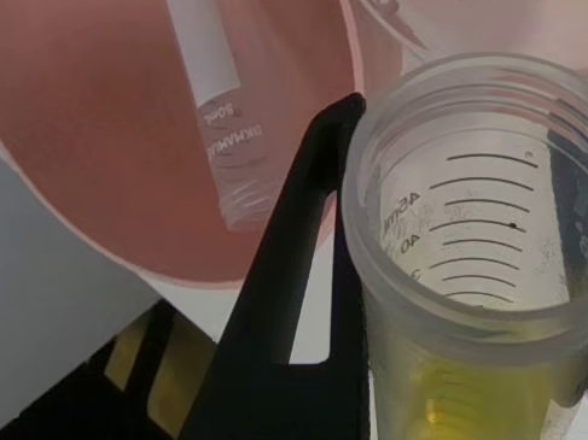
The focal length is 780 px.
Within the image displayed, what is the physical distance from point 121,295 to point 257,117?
0.598 metres

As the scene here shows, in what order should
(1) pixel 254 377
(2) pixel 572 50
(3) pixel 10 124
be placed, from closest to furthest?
(1) pixel 254 377 < (2) pixel 572 50 < (3) pixel 10 124

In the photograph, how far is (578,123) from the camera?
0.096 metres

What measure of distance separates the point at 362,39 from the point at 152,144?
125 millimetres

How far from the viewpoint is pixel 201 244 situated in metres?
0.257

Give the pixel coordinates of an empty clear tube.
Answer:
(214, 72)

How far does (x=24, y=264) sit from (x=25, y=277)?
18 mm

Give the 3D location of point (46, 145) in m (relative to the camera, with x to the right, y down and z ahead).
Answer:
(-0.081, -0.026, 0.270)

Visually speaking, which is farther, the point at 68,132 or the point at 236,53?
the point at 68,132

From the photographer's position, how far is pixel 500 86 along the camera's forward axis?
0.100 metres

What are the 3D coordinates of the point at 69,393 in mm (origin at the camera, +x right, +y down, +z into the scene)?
(-282, 220, 1070)

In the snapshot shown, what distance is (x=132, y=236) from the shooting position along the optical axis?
26.3 centimetres

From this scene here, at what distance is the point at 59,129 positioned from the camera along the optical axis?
27.3 centimetres

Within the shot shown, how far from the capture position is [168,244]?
10.23 inches

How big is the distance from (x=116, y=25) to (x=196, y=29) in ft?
0.195

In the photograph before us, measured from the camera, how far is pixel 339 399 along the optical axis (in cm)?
7.6

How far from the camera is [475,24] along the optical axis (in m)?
0.240
